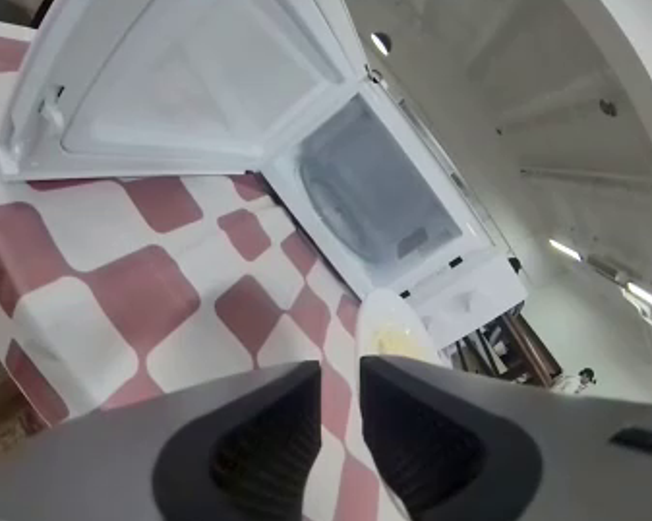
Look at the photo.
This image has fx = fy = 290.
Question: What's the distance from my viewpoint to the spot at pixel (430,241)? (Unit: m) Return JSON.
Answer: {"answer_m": 0.516}

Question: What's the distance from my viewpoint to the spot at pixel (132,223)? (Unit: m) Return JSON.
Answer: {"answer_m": 0.228}

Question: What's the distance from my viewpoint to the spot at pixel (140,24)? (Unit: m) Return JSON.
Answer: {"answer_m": 0.115}

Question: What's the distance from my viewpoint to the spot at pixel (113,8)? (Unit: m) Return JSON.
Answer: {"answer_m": 0.095}

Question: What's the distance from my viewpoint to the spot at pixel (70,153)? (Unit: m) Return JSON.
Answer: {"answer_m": 0.160}

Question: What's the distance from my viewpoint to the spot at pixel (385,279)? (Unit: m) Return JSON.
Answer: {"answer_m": 0.512}

